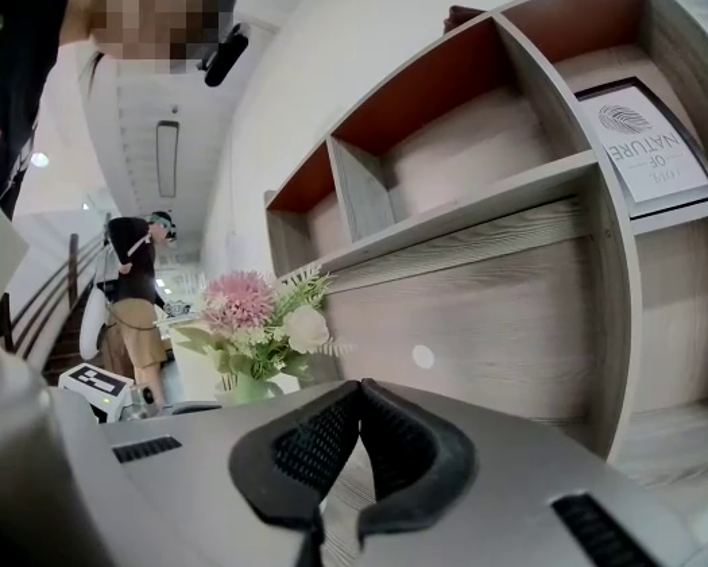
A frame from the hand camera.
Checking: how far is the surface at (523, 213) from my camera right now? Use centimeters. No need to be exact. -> ~23 cm.
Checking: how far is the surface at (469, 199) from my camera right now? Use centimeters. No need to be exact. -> ~18 cm.
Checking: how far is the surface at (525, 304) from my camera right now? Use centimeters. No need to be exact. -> ~25 cm.
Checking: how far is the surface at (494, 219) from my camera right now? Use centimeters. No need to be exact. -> ~26 cm.
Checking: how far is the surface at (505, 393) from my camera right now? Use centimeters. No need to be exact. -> ~27 cm.
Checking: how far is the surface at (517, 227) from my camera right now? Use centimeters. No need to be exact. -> ~24 cm.
